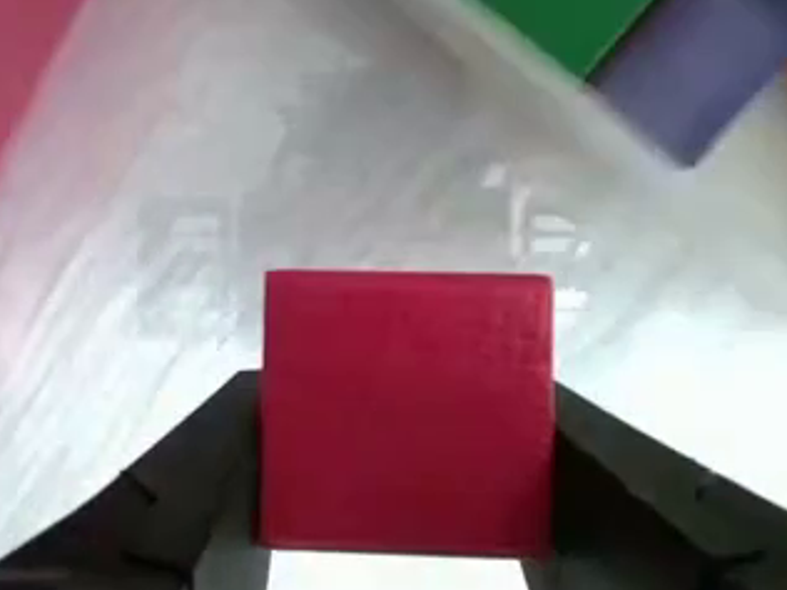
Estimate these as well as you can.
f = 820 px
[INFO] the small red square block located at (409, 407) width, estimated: 0.030 m
